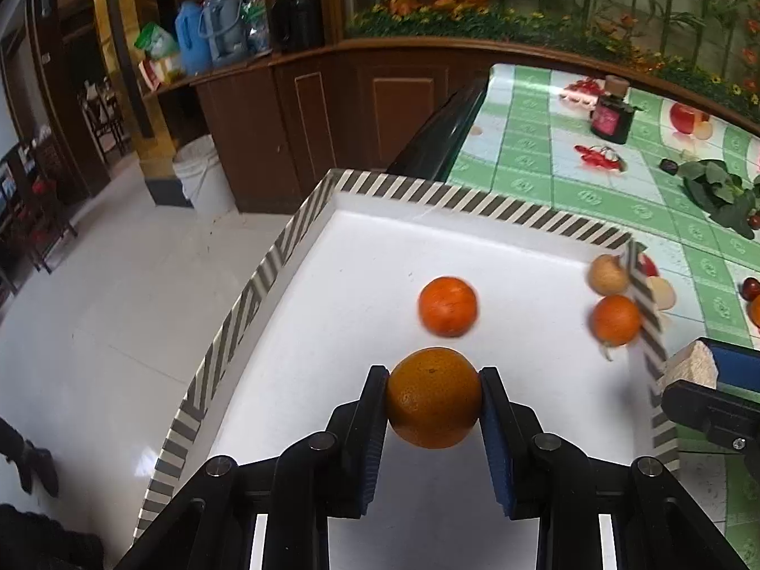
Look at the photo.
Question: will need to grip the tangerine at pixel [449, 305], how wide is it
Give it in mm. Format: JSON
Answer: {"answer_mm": 33}

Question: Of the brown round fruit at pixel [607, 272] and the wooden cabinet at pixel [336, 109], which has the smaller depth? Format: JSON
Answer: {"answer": "brown round fruit"}

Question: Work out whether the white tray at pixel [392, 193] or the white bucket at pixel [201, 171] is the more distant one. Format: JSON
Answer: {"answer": "white bucket"}

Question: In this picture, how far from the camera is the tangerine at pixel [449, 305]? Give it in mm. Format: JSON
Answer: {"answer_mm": 177}

